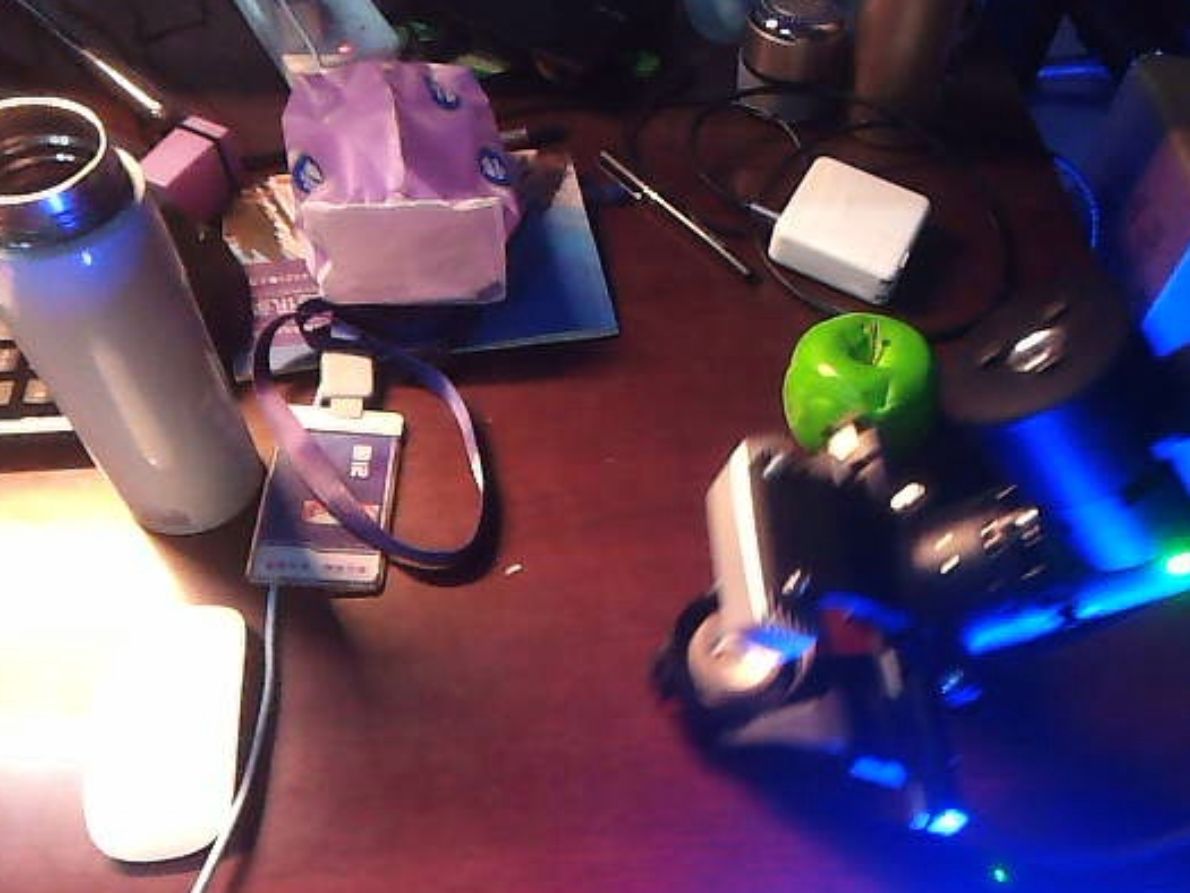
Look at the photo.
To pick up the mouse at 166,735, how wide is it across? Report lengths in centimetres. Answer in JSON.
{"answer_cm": 7.0}
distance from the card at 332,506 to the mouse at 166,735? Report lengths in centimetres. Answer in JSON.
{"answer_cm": 12.8}
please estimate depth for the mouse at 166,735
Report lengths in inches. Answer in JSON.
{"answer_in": 17.2}
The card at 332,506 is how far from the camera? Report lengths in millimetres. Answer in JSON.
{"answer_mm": 506}
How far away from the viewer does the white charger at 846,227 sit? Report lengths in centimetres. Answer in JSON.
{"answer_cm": 62.2}
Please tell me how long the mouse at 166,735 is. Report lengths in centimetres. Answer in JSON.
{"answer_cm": 11.3}
